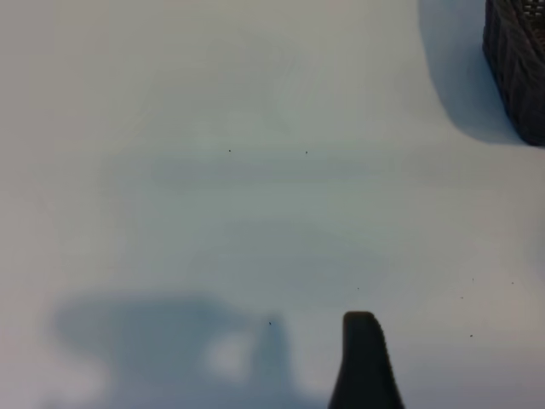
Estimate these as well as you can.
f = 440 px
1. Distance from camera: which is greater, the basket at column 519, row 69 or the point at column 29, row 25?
the point at column 29, row 25
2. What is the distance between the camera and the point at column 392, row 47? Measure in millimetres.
about 427 mm
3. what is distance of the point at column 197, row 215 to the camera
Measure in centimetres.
about 33.3 cm
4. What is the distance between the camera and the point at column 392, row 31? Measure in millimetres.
about 438 mm
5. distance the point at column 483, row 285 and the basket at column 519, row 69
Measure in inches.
about 6.7 in
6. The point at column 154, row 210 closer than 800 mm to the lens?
yes
